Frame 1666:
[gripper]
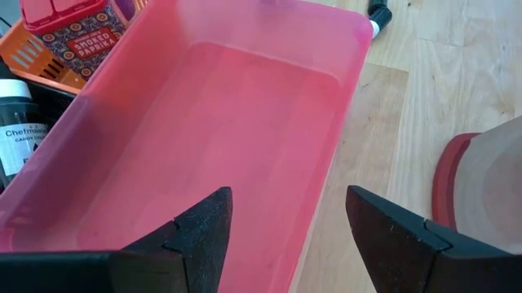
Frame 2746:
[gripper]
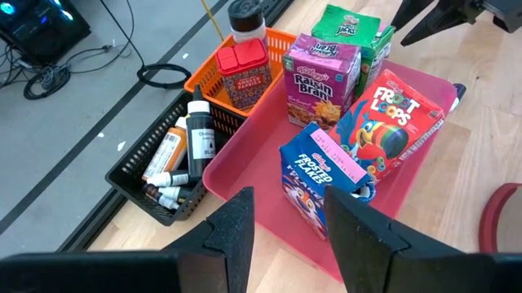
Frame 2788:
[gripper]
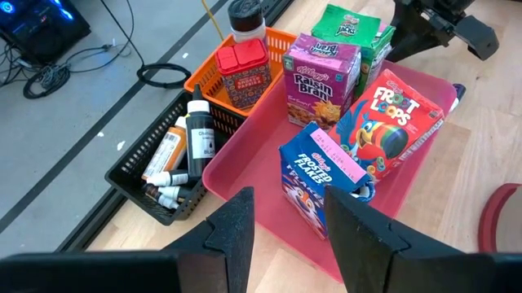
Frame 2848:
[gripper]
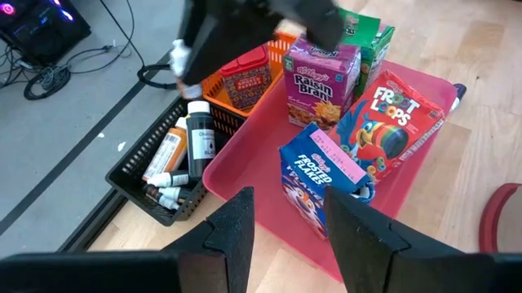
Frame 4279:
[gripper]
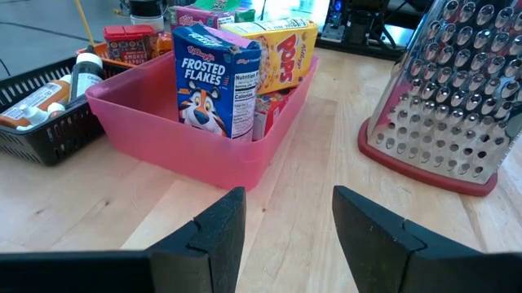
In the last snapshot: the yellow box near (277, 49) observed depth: 30.2 cm
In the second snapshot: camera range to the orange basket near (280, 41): 39.1 cm
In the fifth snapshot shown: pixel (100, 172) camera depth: 26.0 cm
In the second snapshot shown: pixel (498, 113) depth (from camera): 34.3 cm
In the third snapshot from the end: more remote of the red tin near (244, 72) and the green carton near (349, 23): the red tin
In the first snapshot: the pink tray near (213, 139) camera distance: 24.3 cm
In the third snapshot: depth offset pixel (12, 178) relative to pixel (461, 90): 107.2 cm
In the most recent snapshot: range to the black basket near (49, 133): 24.0 cm
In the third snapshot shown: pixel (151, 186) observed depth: 32.8 cm
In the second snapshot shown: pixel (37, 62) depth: 181.9 cm
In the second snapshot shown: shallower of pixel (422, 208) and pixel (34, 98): pixel (422, 208)
